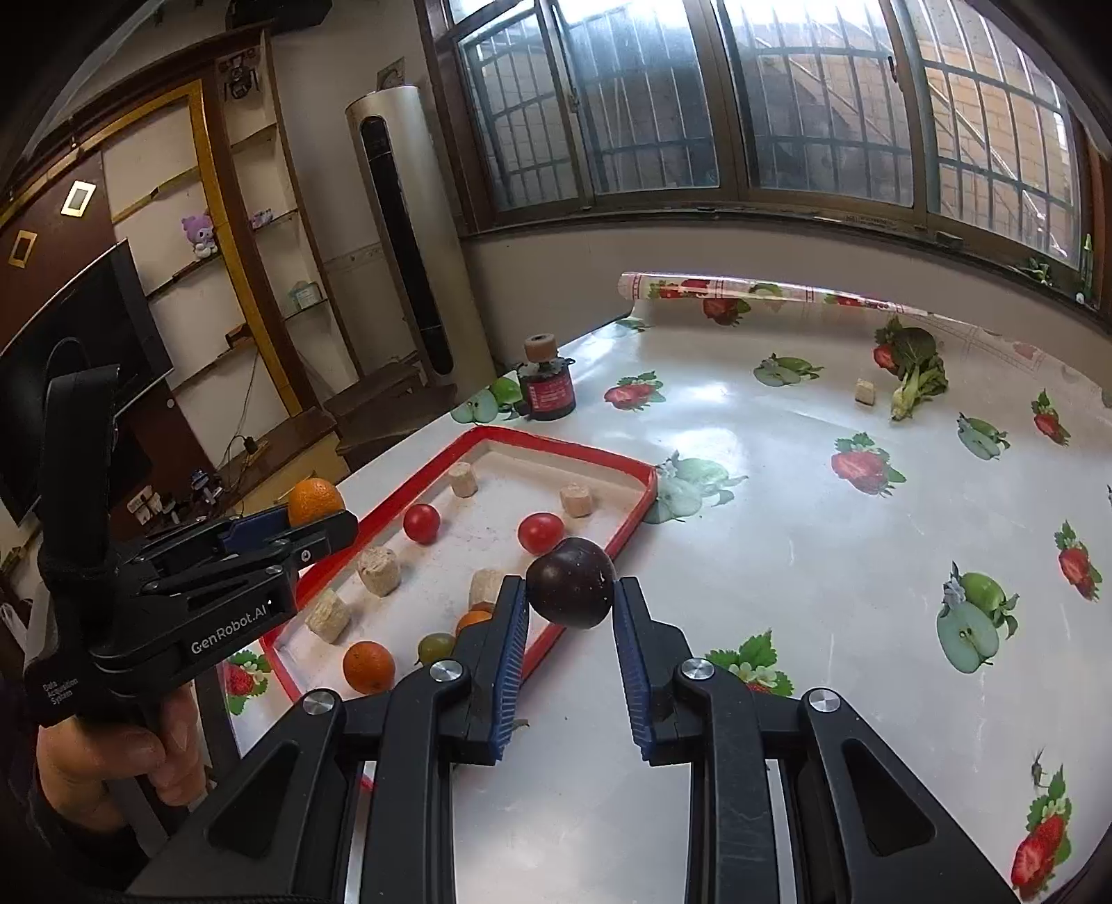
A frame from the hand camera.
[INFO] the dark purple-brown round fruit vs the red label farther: the red label
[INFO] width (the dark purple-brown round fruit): 0.027 m
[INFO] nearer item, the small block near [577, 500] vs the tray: the small block
